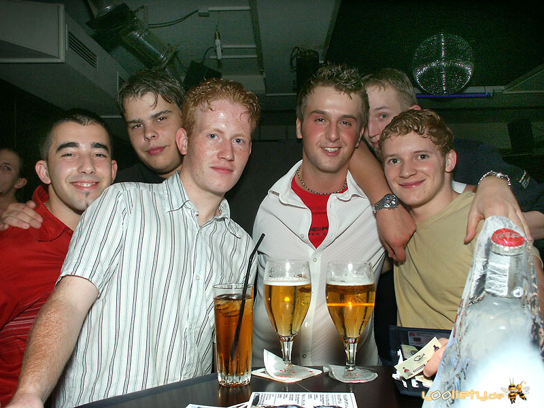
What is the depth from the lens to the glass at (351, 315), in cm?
97.2
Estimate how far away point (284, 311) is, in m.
0.96
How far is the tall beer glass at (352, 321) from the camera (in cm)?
97.2
